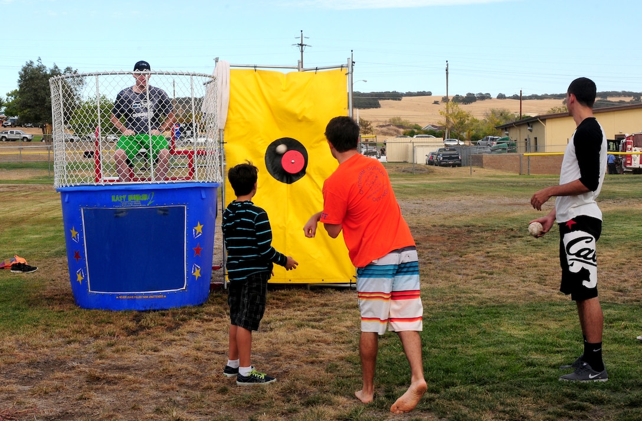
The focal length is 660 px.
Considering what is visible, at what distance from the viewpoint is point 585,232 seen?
458 centimetres

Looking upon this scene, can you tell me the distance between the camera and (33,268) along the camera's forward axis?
9.51 m

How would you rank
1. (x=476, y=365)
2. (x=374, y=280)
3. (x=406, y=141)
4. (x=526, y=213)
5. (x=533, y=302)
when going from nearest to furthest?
(x=374, y=280) < (x=476, y=365) < (x=533, y=302) < (x=526, y=213) < (x=406, y=141)

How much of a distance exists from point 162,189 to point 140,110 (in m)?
0.84

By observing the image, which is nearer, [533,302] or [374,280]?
[374,280]

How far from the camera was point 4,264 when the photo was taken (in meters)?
9.66

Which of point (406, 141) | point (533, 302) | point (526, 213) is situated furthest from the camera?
point (406, 141)

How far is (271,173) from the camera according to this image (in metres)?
7.98

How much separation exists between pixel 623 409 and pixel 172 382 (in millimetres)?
3018

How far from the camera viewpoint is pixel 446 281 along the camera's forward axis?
843cm

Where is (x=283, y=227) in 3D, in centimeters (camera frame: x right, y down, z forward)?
(-46, 20, 803)

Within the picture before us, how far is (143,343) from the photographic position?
579 centimetres

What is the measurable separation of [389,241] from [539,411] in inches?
53.7

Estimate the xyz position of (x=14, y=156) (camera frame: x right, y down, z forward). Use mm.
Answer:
(-20318, -3559, 43719)

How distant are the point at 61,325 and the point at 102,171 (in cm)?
159

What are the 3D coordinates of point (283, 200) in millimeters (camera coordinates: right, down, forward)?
(-455, -122, 8008)

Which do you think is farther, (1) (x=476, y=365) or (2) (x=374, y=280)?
(1) (x=476, y=365)

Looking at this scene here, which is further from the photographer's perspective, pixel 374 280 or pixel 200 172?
pixel 200 172

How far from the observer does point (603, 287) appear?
776 centimetres

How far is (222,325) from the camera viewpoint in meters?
6.43

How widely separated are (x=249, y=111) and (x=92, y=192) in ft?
7.04

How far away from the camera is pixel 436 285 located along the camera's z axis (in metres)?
8.22

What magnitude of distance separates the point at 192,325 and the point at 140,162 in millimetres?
1778
